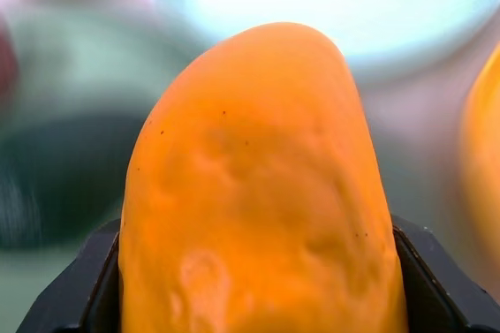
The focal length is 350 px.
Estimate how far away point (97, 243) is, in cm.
7.1
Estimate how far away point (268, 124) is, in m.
0.060
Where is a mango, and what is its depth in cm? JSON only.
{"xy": [261, 230], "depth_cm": 5.8}
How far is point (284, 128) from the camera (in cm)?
6.0
